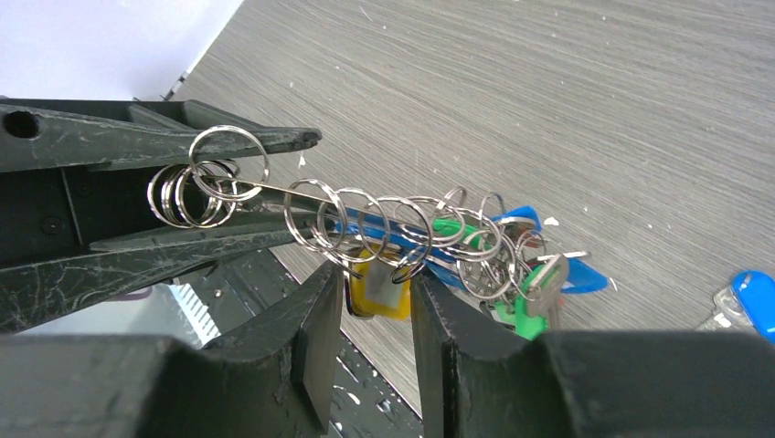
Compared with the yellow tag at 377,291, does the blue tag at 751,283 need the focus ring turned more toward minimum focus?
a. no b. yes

a.

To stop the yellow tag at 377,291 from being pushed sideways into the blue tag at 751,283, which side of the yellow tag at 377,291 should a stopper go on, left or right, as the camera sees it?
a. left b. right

b.

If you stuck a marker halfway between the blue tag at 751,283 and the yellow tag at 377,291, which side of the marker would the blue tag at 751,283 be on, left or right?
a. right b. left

a.

